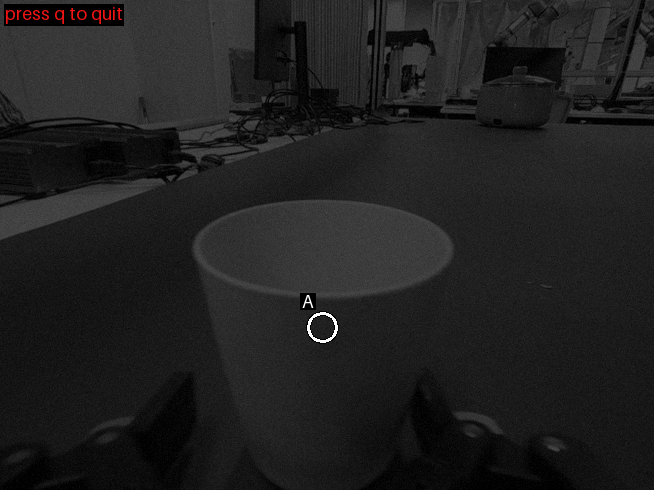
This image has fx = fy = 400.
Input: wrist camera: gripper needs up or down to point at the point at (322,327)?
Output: up
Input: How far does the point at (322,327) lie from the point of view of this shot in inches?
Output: 3.5 inches
